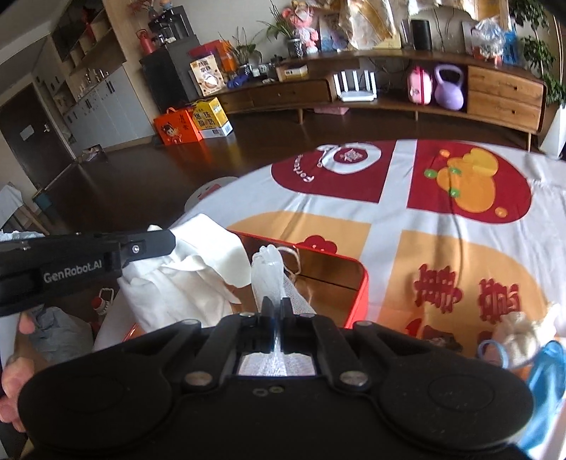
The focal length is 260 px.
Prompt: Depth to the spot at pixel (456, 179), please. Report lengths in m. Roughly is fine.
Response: 0.33 metres

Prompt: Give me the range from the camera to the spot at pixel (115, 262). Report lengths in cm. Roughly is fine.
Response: 11 centimetres

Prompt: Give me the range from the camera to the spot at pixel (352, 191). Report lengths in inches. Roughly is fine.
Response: 15 inches

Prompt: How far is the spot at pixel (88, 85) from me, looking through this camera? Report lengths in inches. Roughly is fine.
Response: 99 inches

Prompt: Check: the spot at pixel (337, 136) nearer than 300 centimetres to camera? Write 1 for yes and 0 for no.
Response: 1

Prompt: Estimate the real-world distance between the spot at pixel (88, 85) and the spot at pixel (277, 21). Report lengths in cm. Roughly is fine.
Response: 296 centimetres

